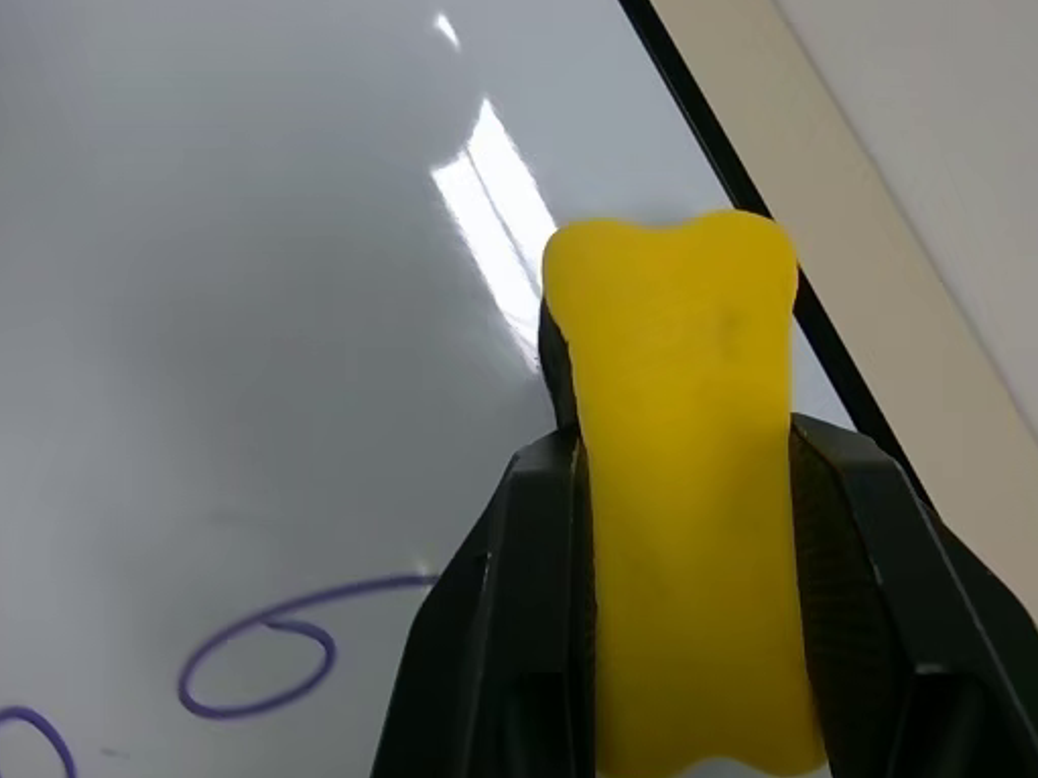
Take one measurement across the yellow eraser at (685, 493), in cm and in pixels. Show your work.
True size: about 6.1 cm
Edge pixels: (667, 226), (704, 761)
Apparent size = sqrt((704 - 667)^2 + (761 - 226)^2) = 536 px
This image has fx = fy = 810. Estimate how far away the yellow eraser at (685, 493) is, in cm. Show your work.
Distance = focal length * true size / apparent size = 810 * 6.1 / 536 = 9.2 cm
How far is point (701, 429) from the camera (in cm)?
9.2
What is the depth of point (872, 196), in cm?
12.7
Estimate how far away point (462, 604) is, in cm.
6.8
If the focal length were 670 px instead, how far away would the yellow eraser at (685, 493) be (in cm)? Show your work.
Distance = focal length * true size / apparent size = 670 * 6.1 / 536 = 7.6 cm
